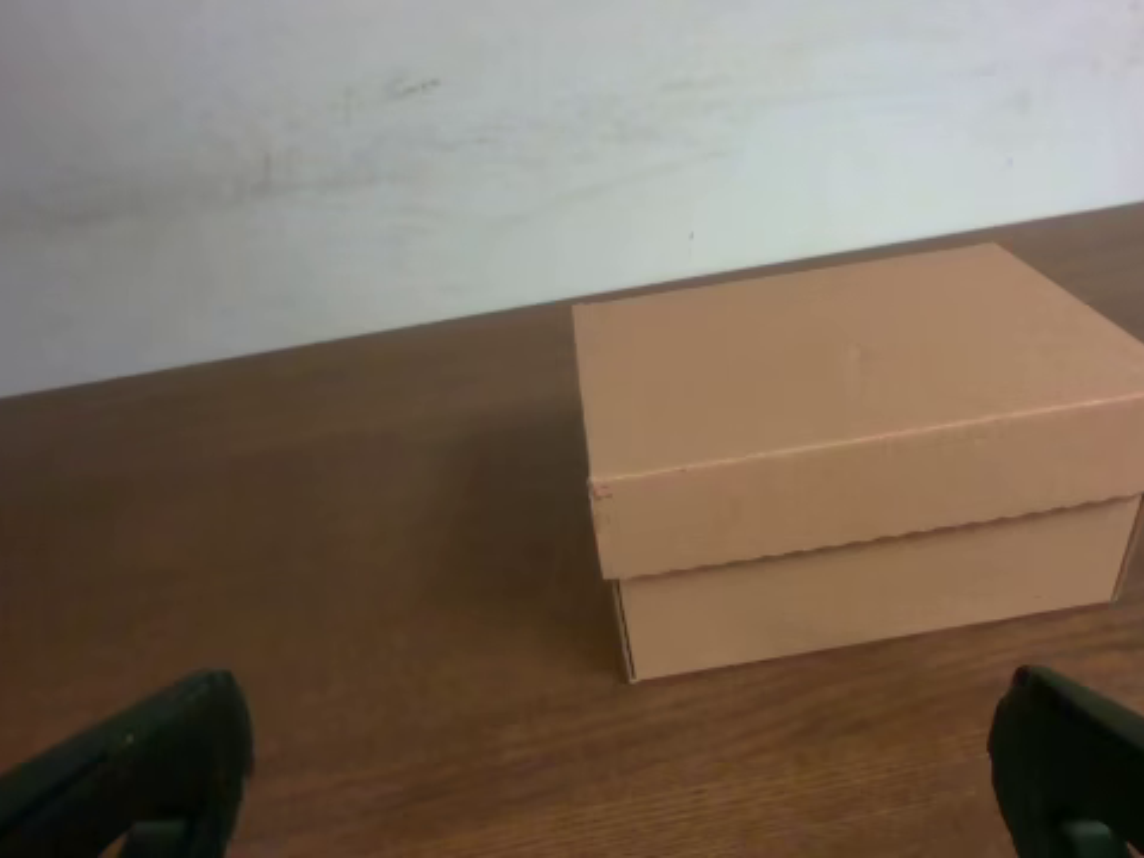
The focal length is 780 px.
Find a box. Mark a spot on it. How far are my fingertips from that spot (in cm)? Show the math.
Where the fingertips would meet: pixel (627, 705), depth ≈ 9.5 cm
Box: pixel (887, 432), depth ≈ 24.0 cm
Ahead = object depth - fingertip depth = 24.0 - 9.5 = 14.5 cm
Right of the fingertips ≈ 7.9 cm
Down from the fingertips ≈ -3.3 cm
Straight-line distance = √(ahead² + right² + down²) = √(14.5² + 7.9² + (-3.3)²) = 16.8 cm
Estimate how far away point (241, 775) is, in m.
0.095
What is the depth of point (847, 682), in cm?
28.6
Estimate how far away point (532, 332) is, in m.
0.572
